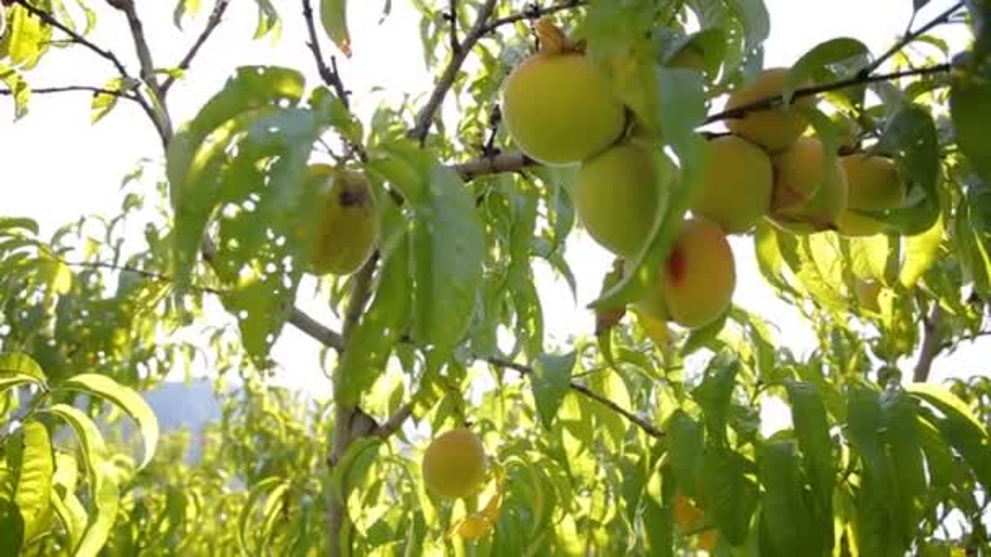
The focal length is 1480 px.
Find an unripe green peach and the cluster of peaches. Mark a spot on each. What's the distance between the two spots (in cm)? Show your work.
Unripe green peach: pixel (561, 108), depth ~ 72.2 cm
Cluster of peaches: pixel (724, 192), depth ~ 74.0 cm
Offset across the image ~ 9.1 cm
Depth offset = 74.0 - 72.2 = 1.8 cm
Total distance = sqrt(offset across the image**2 + depth offset**2) = sqrt(9.1**2 + 1.8**2) = 9.3 cm
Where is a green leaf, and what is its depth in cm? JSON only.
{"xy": [209, 155], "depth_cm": 69.4}
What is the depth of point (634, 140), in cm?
72.6
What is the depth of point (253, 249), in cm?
63.5
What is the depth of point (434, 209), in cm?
66.2
